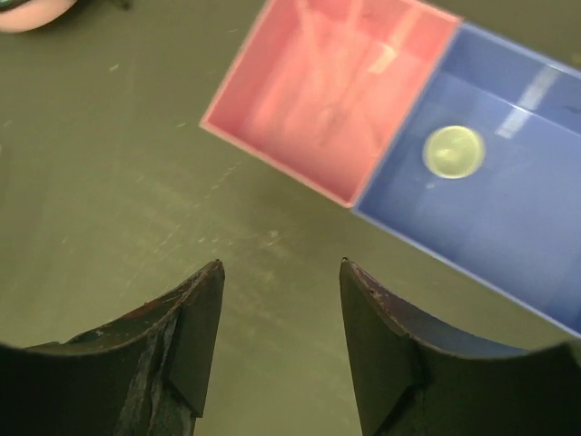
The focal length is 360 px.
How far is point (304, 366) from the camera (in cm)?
36.2
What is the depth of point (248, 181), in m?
0.377
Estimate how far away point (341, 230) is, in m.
0.357
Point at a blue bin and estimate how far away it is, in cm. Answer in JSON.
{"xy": [508, 236], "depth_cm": 32.5}
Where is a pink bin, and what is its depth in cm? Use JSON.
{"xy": [327, 109], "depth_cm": 35.9}
